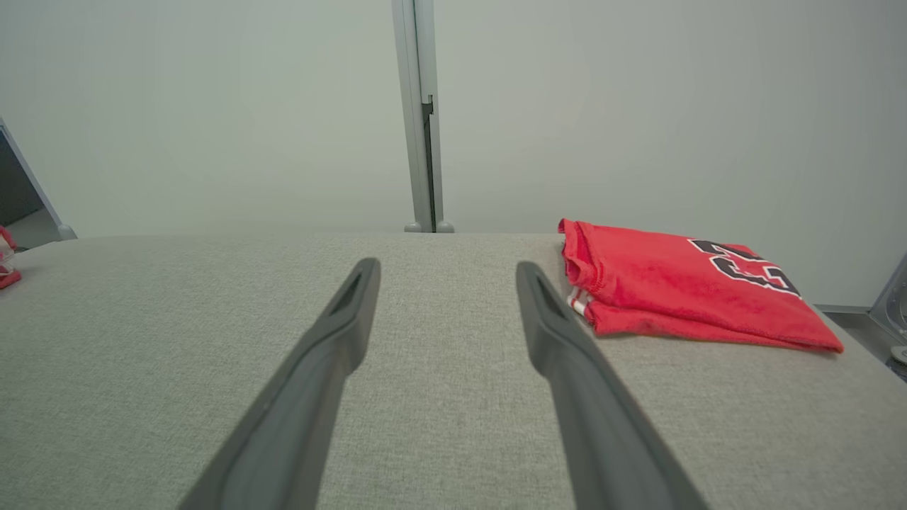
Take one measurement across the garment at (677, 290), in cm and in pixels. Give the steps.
Actual size ~ 20.6 cm
Endpoints: (567, 274), (813, 310)
Size in the image = sqrt((813 - 567)**2 + (310 - 274)**2) = 249 px
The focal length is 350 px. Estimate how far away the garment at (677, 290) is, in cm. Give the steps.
Depth = focal length * actual size / size in the image = 350 * 20.6 / 249 = 29.0 cm
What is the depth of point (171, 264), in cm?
40.7
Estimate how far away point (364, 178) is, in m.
0.717
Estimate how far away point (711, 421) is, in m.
0.210
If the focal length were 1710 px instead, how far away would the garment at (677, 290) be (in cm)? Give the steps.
Depth = focal length * actual size / size in the image = 1710 * 20.6 / 249 = 141.5 cm
